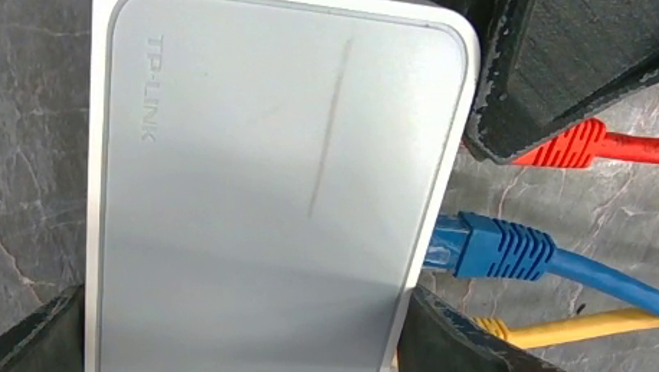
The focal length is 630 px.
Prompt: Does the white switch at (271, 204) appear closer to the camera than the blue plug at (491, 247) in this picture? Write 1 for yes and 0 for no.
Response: 1

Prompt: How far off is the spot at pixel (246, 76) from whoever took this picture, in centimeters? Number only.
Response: 11.0

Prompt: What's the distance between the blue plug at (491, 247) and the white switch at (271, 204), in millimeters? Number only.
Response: 54

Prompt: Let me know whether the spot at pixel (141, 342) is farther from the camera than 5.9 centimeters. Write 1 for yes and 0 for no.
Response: 1

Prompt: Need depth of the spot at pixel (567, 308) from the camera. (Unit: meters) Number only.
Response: 0.192

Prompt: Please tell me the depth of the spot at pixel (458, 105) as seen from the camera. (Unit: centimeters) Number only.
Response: 12.0

